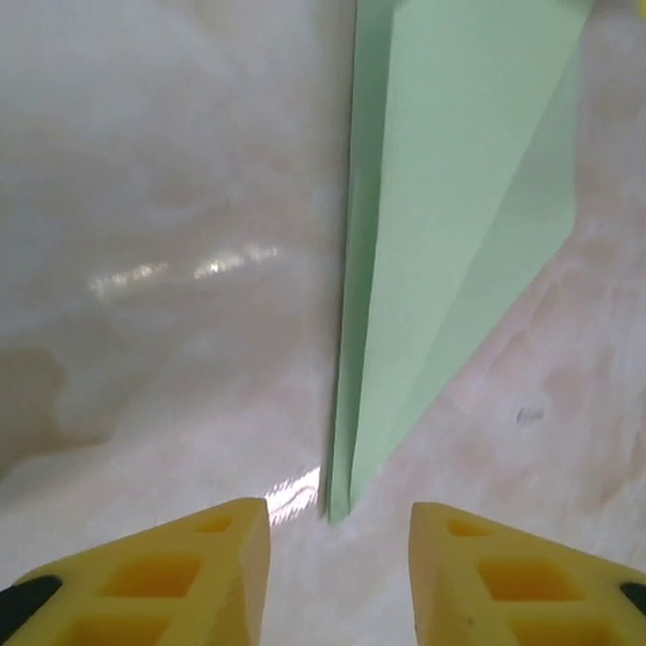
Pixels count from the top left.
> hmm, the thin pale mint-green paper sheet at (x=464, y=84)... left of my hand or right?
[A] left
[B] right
B
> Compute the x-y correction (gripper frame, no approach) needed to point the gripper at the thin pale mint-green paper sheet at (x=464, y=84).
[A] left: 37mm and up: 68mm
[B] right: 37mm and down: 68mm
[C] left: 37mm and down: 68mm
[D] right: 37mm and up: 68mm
D
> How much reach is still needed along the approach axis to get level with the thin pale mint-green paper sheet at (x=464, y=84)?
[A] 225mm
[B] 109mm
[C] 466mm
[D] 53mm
B
